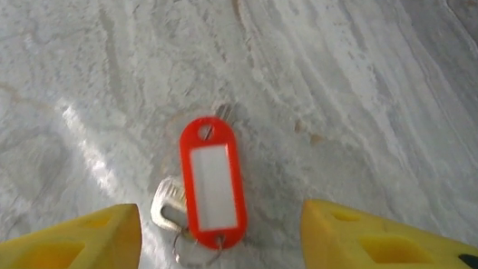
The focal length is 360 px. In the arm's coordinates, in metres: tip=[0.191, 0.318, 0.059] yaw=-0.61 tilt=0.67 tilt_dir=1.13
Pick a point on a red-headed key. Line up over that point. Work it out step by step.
Red-headed key: pixel (209, 152)
Where the gripper would land: (234, 203)
Error right in the image ≈ -0.010 m
Error up in the image ≈ 0.019 m
Image right, in the arm's axes = (cos(yaw), sin(yaw)) = (cos(-0.61), sin(-0.61)) = (0.820, -0.573)
Image up, in the arm's axes = (-sin(yaw), cos(yaw)) = (0.573, 0.820)
Move = error right * image right + error up * image up = -0.010 * (0.820, -0.573) + 0.019 * (0.573, 0.820) = (0.003, 0.021) m
Target = tip + move = (0.191, 0.318) + (0.003, 0.021) = (0.194, 0.339) m
Distance to move = sqrt(0.003^2 + 0.021^2) = 0.021 m
Lined up to begin with (within 0.02 m)? 0.021 >= 0.02, so no
